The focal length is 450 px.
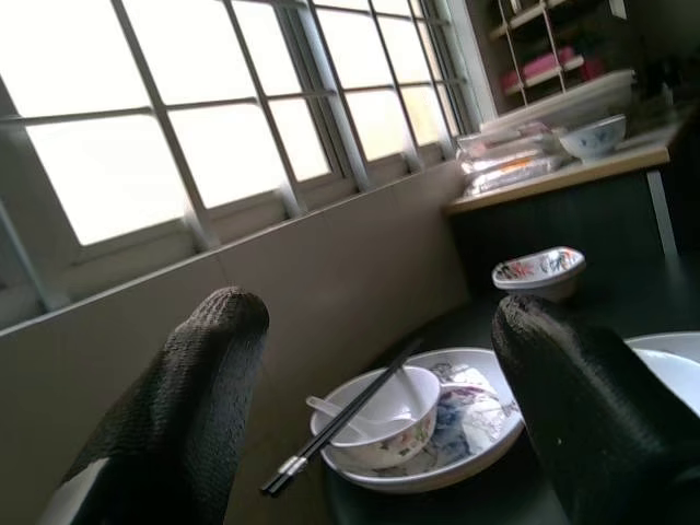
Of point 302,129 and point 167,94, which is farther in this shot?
point 302,129

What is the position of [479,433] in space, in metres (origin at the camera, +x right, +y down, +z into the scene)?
(0.118, 0.159, 0.411)

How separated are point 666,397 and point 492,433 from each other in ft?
1.236

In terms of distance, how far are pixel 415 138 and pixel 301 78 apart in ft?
0.983

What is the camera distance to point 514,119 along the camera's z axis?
1.014m

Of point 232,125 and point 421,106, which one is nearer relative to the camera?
point 232,125

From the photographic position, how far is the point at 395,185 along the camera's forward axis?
827mm

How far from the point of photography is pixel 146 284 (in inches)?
18.00

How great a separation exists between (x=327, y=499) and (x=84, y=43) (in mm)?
590

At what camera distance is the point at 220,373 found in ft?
0.240

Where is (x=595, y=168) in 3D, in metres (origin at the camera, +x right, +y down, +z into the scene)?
(0.408, -0.158, 0.742)

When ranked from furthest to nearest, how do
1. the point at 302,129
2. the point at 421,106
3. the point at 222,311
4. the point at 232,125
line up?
the point at 421,106 → the point at 302,129 → the point at 232,125 → the point at 222,311

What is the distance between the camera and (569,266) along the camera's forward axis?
2.218 ft

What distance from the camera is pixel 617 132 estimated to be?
0.786 m

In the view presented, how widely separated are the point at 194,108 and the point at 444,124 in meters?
0.682

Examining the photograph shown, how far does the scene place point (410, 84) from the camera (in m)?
1.053

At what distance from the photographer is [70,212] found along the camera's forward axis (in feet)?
1.627

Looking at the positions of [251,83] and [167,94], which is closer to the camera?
[167,94]

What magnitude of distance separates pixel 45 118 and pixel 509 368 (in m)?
0.566

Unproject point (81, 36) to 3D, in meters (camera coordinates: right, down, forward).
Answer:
(-0.329, -0.275, 0.534)

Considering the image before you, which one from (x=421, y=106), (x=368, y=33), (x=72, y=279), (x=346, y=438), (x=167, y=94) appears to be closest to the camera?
(x=346, y=438)

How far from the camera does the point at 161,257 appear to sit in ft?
1.846

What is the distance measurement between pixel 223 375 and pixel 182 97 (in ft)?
2.109
